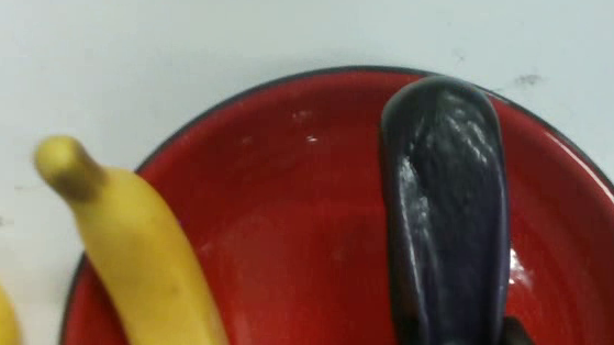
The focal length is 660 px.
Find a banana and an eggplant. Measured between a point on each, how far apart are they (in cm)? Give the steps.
Banana: pixel (162, 310), depth ≈ 25.3 cm
Eggplant: pixel (445, 244), depth ≈ 16.9 cm
Difference across the image ≈ 9.9 cm
Depth difference = 25.3 − 16.9 = 8.4 cm
Total distance = √(difference across the image² + depth difference²) = √(9.9² + 8.4²) = 13.0 cm
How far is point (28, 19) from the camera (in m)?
0.332
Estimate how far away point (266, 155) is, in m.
0.296
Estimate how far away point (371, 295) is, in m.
0.296
